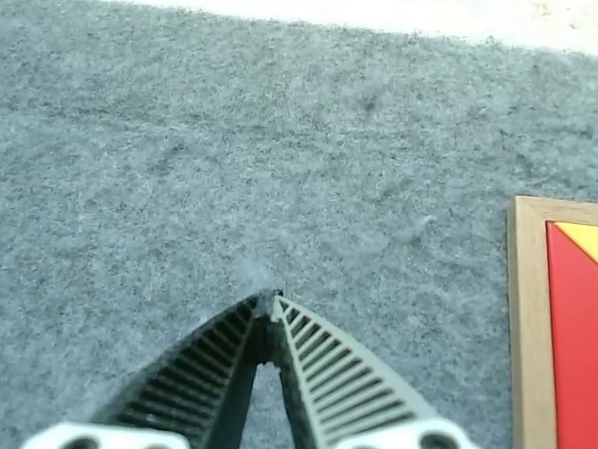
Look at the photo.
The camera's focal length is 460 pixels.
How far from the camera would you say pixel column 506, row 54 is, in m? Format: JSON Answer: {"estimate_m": 0.212}
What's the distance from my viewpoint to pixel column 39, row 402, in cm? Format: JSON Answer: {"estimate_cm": 15.8}
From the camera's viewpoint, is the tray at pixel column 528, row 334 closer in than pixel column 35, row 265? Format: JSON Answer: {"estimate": true}
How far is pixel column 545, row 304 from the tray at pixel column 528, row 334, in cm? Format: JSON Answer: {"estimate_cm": 1.3}
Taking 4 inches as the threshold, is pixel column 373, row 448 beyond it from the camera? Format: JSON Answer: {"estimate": false}
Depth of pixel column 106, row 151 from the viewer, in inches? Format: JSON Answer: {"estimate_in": 7.9}
